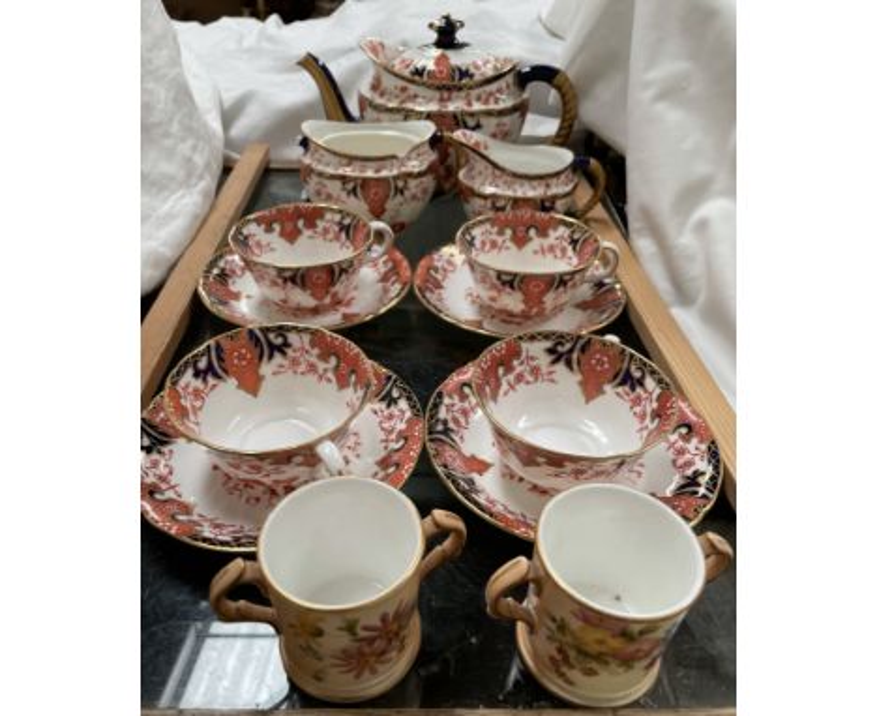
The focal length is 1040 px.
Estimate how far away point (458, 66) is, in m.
0.758
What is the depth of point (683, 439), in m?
0.542
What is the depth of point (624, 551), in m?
0.474
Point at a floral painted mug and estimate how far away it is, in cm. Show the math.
Pixel: (341, 583)
Endpoints: (291, 679), (394, 490)
Apparent size = sqrt((394 - 291)**2 + (679 - 490)**2) = 215 px
Actual size ~ 9.4 cm
Depth = focal length * actual size / apparent size = 1040 * 9.4 / 215 = 45.5 cm
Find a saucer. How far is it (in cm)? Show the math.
Pixel: (523, 499)
Endpoints: (430, 450), (718, 477)
Apparent size = sqrt((718 - 430)**2 + (477 - 450)**2) = 289 px
Actual size ~ 14.8 cm
Depth = focal length * actual size / apparent size = 1040 * 14.8 / 289 = 53.3 cm
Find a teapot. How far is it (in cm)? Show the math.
Pixel: (446, 89)
Endpoints: (298, 62), (576, 100)
Apparent size = sqrt((576 - 298)**2 + (100 - 62)**2) = 281 px
Actual size ~ 20.6 cm
Depth = focal length * actual size / apparent size = 1040 * 20.6 / 281 = 76.2 cm
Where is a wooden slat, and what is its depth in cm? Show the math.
Pixel: (669, 345)
Endpoints: (579, 184), (733, 507)
Apparent size = sqrt((733 - 579)**2 + (507 - 184)**2) = 358 px
Actual size ~ 21.5 cm
Depth = focal length * actual size / apparent size = 1040 * 21.5 / 358 = 62.5 cm
